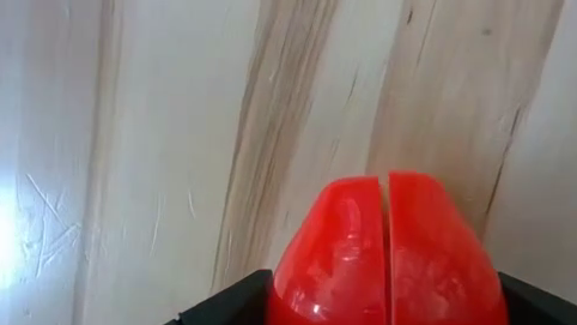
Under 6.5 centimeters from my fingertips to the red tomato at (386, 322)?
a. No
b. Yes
b.
